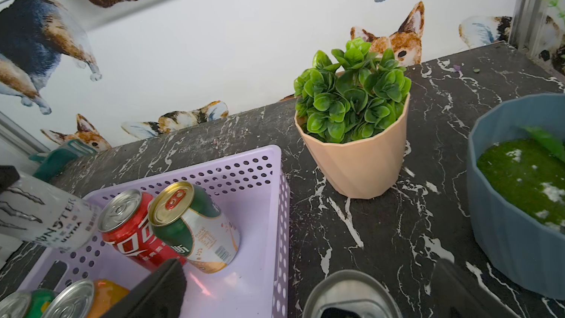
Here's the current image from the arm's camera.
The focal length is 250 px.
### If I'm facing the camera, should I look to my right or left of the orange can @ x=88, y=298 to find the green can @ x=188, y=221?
left

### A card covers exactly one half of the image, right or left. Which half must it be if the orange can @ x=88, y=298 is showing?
right

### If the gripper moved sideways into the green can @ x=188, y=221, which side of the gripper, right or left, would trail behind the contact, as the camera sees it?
right

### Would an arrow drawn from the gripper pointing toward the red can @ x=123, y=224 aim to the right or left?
left

